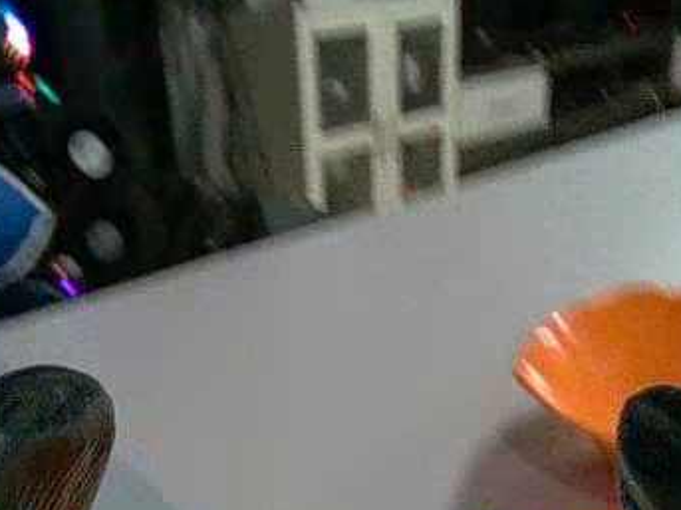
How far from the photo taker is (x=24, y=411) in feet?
0.260

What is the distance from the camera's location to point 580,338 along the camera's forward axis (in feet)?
1.406

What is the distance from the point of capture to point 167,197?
37.68 inches

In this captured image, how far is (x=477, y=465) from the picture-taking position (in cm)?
39.4

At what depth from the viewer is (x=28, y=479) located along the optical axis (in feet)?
0.237

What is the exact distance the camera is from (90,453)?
9.1cm

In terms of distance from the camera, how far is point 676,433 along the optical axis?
0.295 feet

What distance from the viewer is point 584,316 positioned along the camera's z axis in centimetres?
43.6
